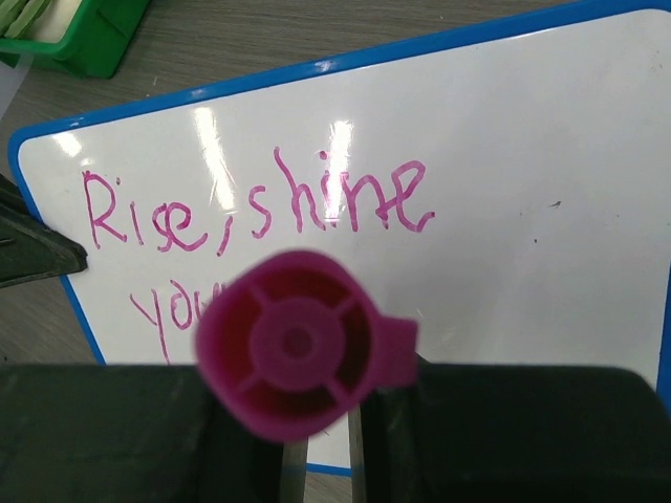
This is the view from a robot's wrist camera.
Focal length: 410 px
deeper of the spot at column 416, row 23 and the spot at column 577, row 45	The spot at column 416, row 23
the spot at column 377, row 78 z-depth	14.8 cm
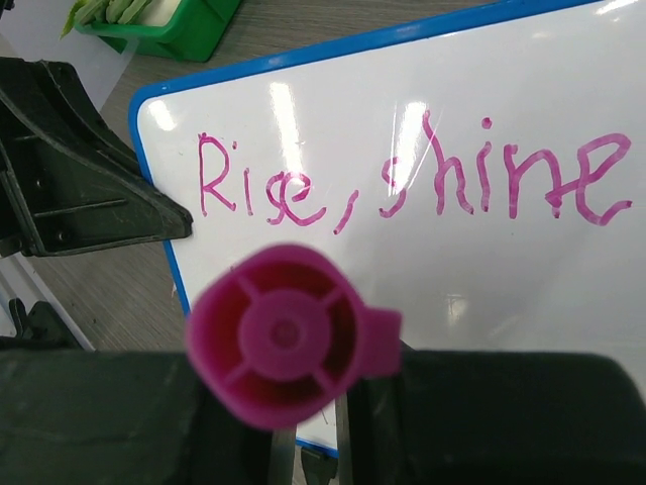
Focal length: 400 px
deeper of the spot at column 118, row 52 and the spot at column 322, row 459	The spot at column 118, row 52
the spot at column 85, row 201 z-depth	21.1 cm
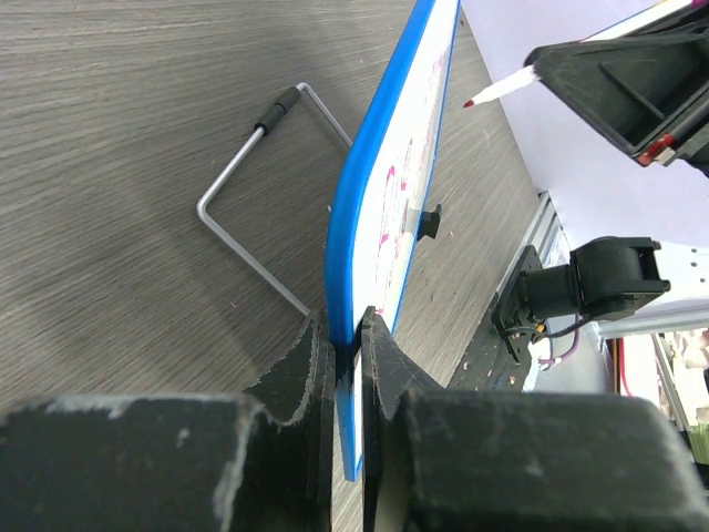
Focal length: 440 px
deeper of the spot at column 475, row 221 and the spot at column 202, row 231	The spot at column 475, row 221
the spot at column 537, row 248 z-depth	66.6 cm
